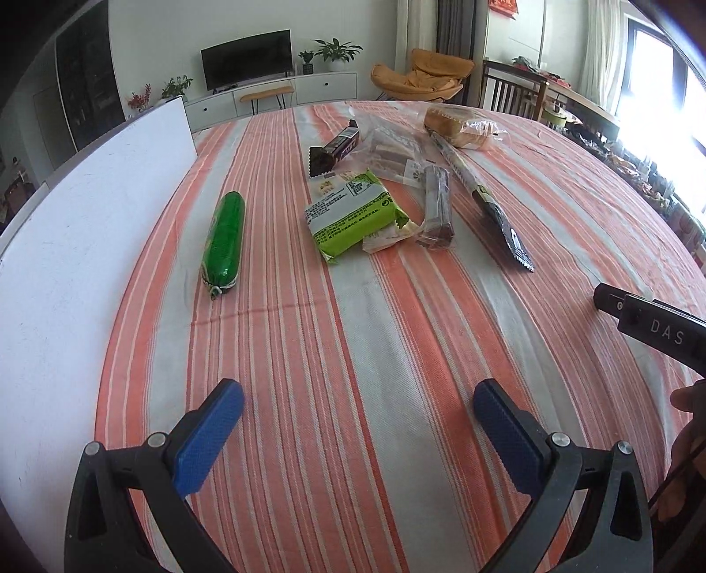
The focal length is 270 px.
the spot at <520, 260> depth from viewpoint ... 15.3 cm
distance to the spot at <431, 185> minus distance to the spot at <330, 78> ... -174.7 cm
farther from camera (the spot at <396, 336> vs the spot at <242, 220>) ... the spot at <242, 220>
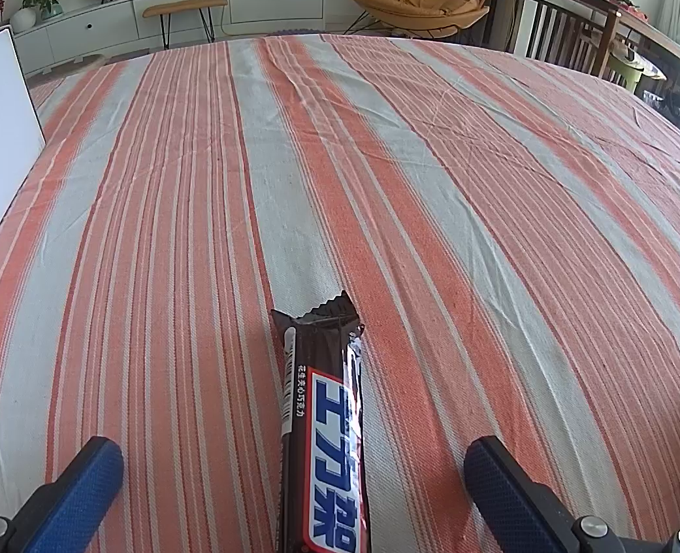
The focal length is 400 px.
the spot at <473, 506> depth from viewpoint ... 10.1 cm
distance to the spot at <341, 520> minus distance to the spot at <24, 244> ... -7.8 cm
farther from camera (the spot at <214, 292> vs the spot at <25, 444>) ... the spot at <214, 292>
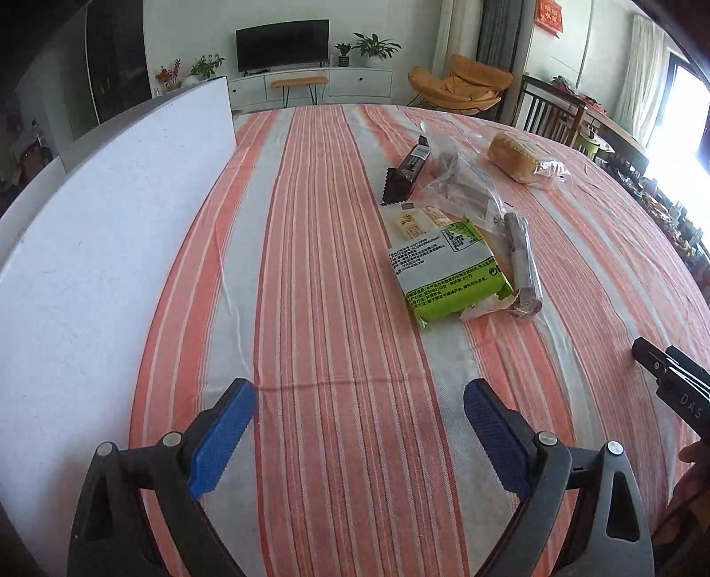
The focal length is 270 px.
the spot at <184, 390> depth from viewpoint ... 11.2 cm
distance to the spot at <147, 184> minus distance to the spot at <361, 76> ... -177.3 cm
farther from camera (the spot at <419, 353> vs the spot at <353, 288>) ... the spot at <353, 288>
